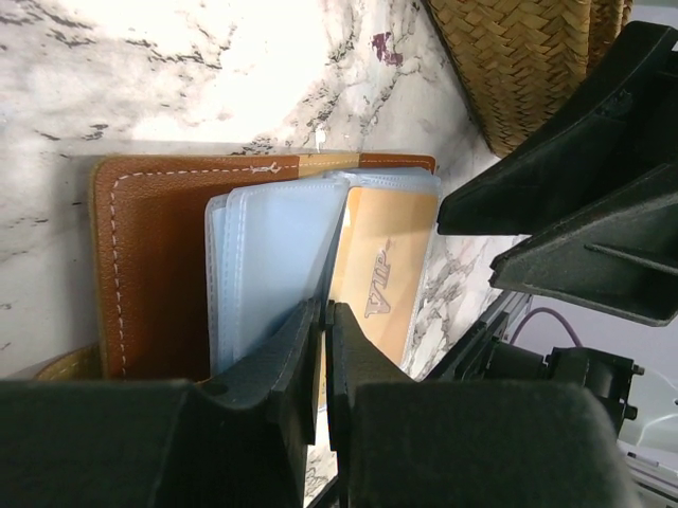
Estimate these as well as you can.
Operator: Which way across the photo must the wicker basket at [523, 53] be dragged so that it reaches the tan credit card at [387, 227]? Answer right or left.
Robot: left
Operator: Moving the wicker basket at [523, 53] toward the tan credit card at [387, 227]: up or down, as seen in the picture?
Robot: down
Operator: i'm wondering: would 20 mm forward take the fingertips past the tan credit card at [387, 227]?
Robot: no
